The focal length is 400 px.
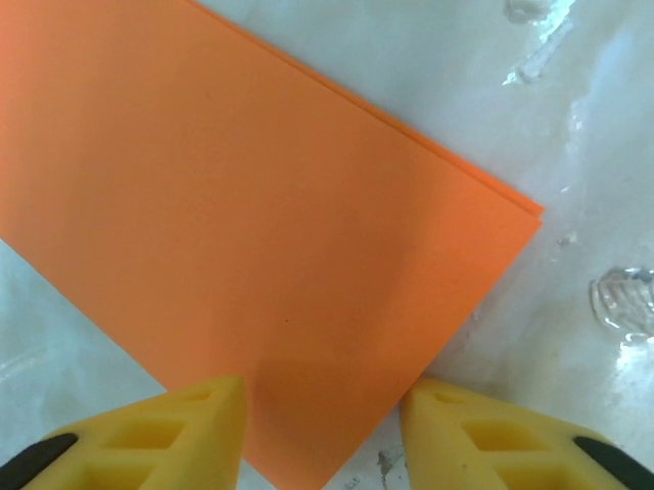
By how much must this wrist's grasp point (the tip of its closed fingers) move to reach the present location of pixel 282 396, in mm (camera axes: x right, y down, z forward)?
(-10, 4, 9)

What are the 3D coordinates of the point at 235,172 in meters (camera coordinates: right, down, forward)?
(-0.020, -0.018, 0.096)

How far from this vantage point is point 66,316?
135 millimetres

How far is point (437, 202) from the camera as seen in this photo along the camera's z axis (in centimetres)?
8.0

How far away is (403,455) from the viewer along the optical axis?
99mm

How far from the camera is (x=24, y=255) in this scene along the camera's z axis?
5.32 inches

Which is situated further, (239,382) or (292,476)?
(292,476)

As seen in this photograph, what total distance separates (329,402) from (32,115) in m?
0.118

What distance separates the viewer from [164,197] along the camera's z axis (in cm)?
10.6

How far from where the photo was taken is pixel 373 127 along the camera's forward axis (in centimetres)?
8.2

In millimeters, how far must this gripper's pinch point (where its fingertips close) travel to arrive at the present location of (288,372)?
12

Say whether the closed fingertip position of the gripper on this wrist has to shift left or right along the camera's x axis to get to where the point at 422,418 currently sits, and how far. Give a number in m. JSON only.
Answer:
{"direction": "right", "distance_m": 0.019}

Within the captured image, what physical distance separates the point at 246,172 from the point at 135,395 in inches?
3.44

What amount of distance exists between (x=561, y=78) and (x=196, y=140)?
7.8 cm

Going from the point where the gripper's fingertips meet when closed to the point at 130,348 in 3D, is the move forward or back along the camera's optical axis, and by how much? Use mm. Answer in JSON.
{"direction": "forward", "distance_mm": 30}

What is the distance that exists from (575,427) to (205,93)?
101 millimetres

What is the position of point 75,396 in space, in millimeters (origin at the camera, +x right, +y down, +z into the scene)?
(-89, 54, 144)

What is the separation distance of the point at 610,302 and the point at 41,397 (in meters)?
0.185

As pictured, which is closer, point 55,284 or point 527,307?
point 527,307

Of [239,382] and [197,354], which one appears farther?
[197,354]

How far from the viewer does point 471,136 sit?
0.077 m

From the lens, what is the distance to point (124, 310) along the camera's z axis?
12.1 cm

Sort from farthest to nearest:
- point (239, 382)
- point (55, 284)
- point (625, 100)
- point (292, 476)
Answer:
1. point (55, 284)
2. point (292, 476)
3. point (239, 382)
4. point (625, 100)

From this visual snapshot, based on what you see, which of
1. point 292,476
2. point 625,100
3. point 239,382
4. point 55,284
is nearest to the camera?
point 625,100

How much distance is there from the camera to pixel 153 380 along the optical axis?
127 millimetres

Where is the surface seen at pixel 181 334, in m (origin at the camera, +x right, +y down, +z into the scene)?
(-0.039, 0.024, 0.114)

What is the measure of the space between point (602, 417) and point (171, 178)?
0.111 metres
